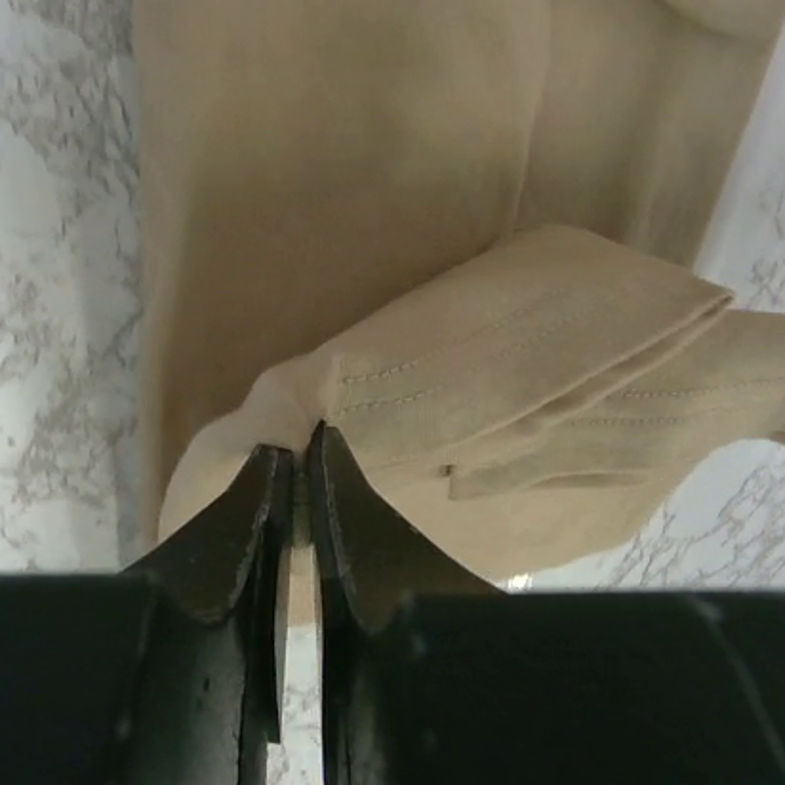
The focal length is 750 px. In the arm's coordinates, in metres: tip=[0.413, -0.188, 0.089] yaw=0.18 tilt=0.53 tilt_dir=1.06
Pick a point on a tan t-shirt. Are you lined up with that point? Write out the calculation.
Tan t-shirt: pixel (526, 345)
Spot straight below the gripper: (273, 398)
Error right in the image ≈ 0.059 m
Error up in the image ≈ 0.006 m
Image right, in the arm's axes = (cos(yaw), sin(yaw)) = (cos(0.18), sin(0.18)) = (0.984, 0.179)
Image up, in the arm's axes = (-sin(yaw), cos(yaw)) = (-0.179, 0.984)
Move = error right × image right + error up × image up = 0.059 × (0.984, 0.179) + 0.006 × (-0.179, 0.984) = (0.057, 0.016) m
New position = tip + move = (0.413, -0.188) + (0.057, 0.016) = (0.470, -0.172) m
Length of the move = √(0.057² + 0.016²) = 0.059 m
Lined up (within 0.02 m)? 0.059 ≥ 0.02, so no
